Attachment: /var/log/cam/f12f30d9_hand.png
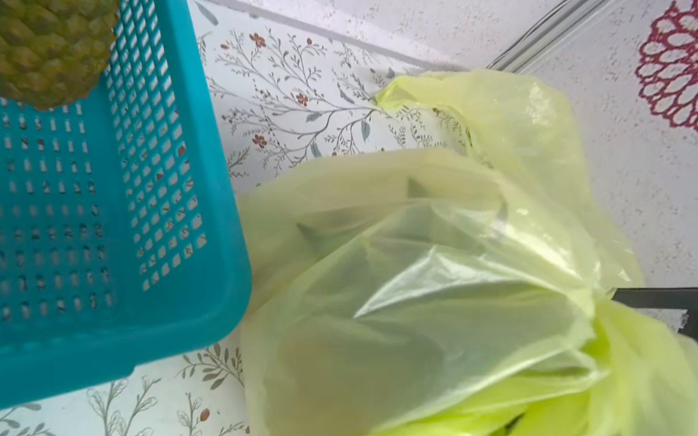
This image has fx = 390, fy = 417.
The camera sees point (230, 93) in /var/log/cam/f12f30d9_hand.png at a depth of 369mm.
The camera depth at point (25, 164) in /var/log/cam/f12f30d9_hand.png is 238mm.
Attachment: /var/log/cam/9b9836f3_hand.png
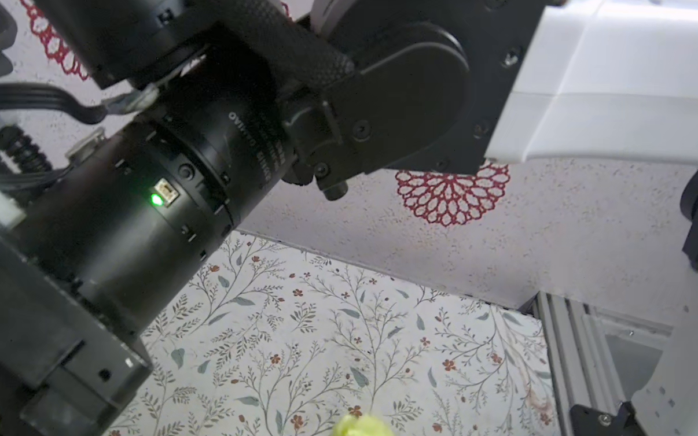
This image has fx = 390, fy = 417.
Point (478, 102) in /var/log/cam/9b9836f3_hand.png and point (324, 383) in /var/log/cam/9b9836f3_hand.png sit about 436mm from each other.
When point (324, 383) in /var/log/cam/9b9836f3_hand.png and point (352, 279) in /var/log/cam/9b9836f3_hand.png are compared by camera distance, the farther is point (352, 279) in /var/log/cam/9b9836f3_hand.png.
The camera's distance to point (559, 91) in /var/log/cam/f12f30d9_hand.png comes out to 757mm.
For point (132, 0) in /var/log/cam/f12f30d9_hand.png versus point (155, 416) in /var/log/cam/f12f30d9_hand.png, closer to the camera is point (155, 416) in /var/log/cam/f12f30d9_hand.png.
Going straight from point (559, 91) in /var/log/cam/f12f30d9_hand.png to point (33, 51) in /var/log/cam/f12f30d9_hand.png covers 779mm.
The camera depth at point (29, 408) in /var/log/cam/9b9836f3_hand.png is 88mm.
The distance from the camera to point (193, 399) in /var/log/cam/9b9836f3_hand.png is 446mm.
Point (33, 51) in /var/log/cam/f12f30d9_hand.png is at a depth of 211mm.
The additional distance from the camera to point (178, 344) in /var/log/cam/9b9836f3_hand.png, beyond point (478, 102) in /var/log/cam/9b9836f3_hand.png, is 357mm.
